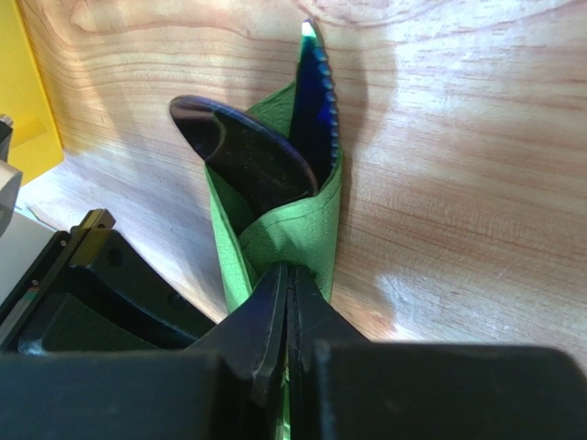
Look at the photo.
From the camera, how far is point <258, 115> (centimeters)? 11.8 cm, roughly.
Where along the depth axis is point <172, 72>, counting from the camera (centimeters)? Depth: 14.5 cm.
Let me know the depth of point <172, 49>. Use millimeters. It's 138 mm away.
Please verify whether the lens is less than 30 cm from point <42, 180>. no
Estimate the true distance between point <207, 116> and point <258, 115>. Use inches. It's about 0.5 in.
